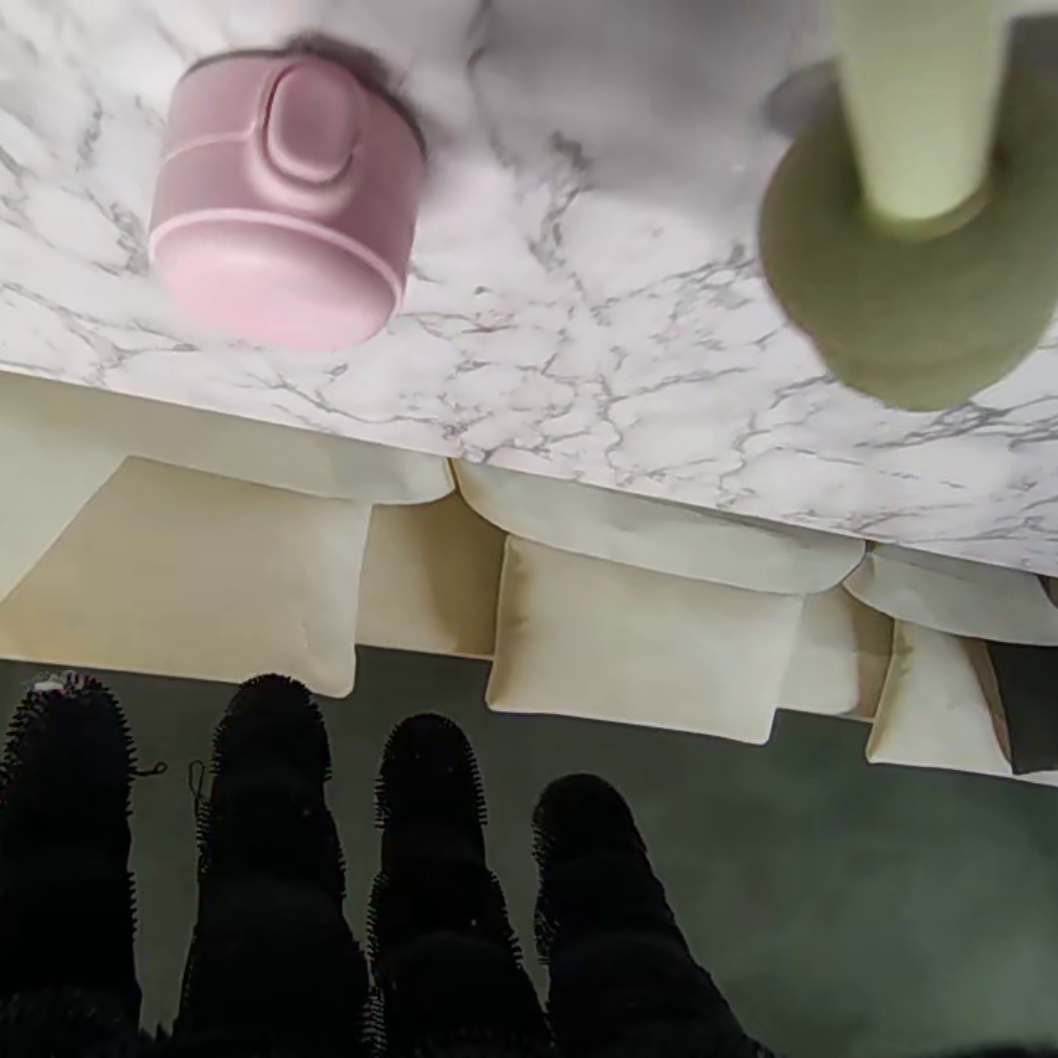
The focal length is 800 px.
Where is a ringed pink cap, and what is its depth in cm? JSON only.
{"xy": [288, 193], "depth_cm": 16.9}
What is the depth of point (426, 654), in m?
0.636
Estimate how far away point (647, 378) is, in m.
0.338
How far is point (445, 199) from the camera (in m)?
0.224
